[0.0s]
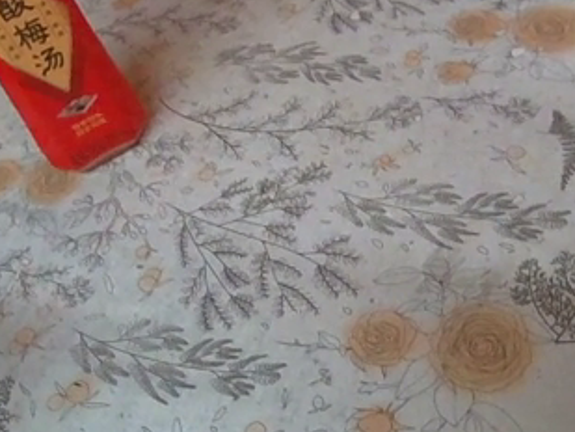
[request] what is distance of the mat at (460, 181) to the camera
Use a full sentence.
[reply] From where the picture was taken, the mat at (460, 181) is about 34.8 cm away.
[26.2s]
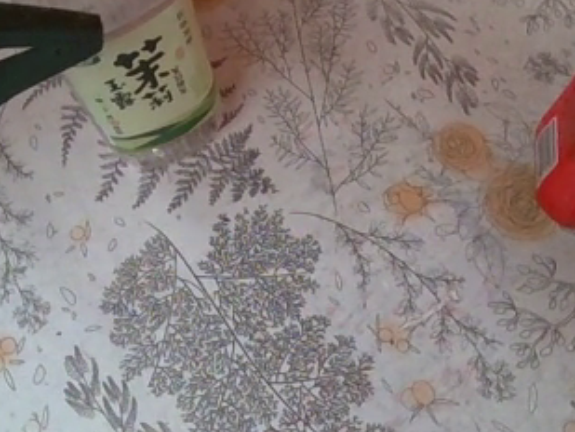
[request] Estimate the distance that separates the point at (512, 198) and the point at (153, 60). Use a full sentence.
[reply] Measured in 3D, the distance from the point at (512, 198) to the point at (153, 60) is 18.4 cm.
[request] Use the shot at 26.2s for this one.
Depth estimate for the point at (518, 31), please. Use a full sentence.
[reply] The distance between the camera and the point at (518, 31) comes out to 38.5 cm.
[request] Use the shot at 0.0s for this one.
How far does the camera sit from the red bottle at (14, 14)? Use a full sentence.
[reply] Relative to the camera, the red bottle at (14, 14) sits at a depth of 33.4 cm.
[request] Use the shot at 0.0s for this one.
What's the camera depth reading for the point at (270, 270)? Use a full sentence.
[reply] The point at (270, 270) has a depth from the camera of 34.4 cm.
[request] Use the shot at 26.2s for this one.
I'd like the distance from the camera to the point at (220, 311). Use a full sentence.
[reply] Relative to the camera, the point at (220, 311) sits at a depth of 34.2 cm.
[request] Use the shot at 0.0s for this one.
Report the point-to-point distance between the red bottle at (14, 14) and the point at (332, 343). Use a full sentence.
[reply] The distance separating the red bottle at (14, 14) and the point at (332, 343) is roughly 21.0 cm.
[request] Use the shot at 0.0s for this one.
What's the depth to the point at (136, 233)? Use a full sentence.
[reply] The camera sees the point at (136, 233) at a depth of 37.8 cm.
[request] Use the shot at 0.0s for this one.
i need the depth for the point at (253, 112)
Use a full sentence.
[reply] From where the picture was taken, the point at (253, 112) is about 41.2 cm away.
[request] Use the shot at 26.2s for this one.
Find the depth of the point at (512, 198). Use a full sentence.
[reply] Looking through the camera, the point at (512, 198) is about 35.3 cm away.
